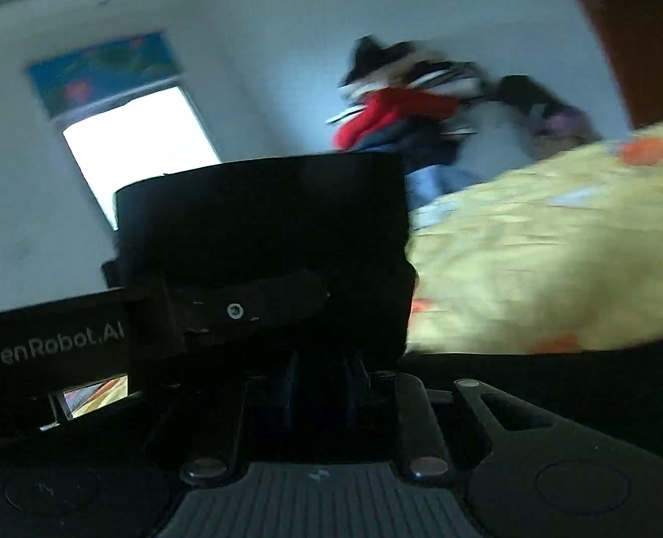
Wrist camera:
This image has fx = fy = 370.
(1) What's the distance to point [80, 262] from the camera position? Tell me briefly.
Solution: The camera's distance to point [80, 262] comes out to 203cm.
(2) Report the depth value at point [57, 141]. Tell me briefly.
Solution: From the lens, point [57, 141] is about 199cm away.
(3) camera to point [42, 145] distance pls
Tell me briefly.
Solution: In camera coordinates, point [42, 145] has a depth of 191cm.
(4) Estimate how far from the lens point [308, 46] is. Tell me briefly.
Solution: The camera's distance to point [308, 46] comes out to 262cm.
(5) From where the camera sits, does point [526, 411] lie nearer than point [592, 258]? (Y/N)
Solution: Y
(6) Checking: how far is point [641, 285] from my camera right now? Tell me briefly.
Solution: Along the camera's viewing axis, point [641, 285] is 22cm out.
(7) Point [308, 46] to point [592, 258], how far? Tell me briefly.
Solution: The distance from point [308, 46] to point [592, 258] is 293cm.
